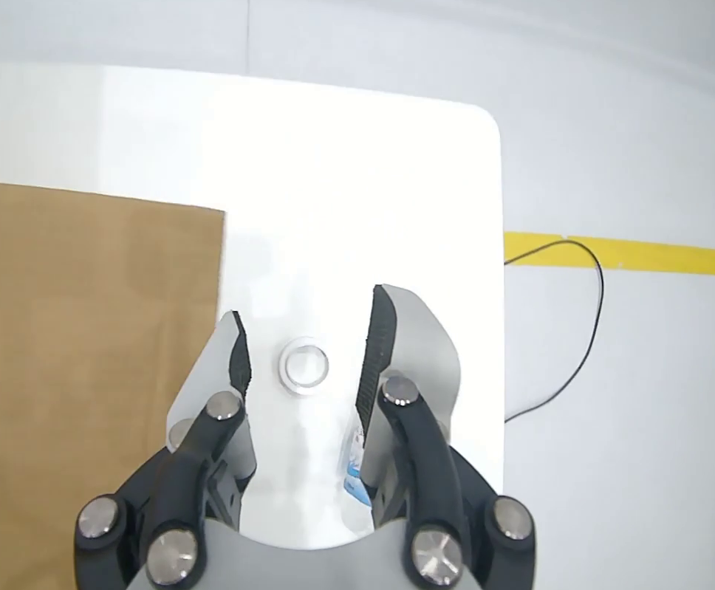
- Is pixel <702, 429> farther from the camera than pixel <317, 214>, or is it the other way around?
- pixel <702, 429>
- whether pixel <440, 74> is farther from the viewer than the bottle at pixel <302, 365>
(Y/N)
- Y
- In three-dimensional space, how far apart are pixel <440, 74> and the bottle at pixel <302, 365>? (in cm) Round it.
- 108 cm
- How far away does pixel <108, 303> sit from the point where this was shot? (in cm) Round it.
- 14 cm
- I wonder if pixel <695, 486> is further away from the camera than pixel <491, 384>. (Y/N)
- Y
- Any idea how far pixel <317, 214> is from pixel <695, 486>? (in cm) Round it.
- 150 cm
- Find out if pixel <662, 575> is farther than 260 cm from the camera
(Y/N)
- N
